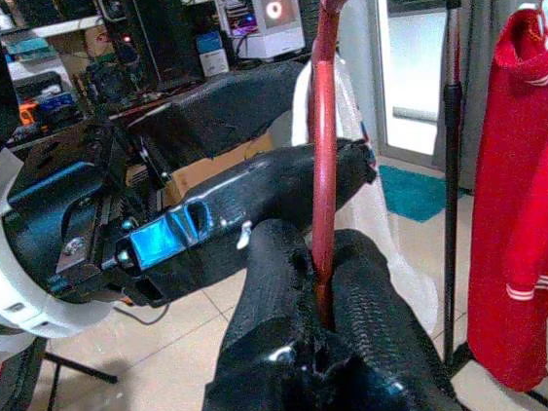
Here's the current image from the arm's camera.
depth to the spot at pixel (243, 168) (centimetres):
10
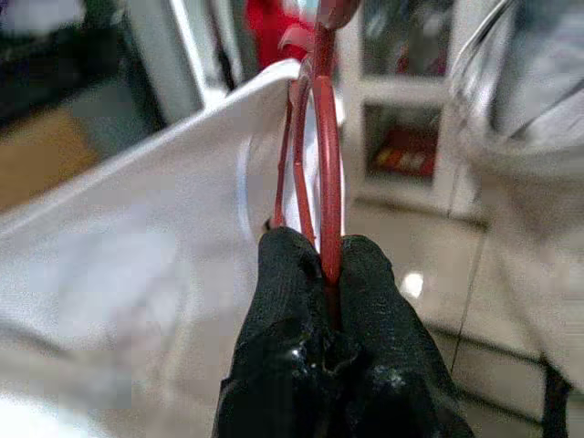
depth to the spot at pixel (507, 422) (centimetres):
79
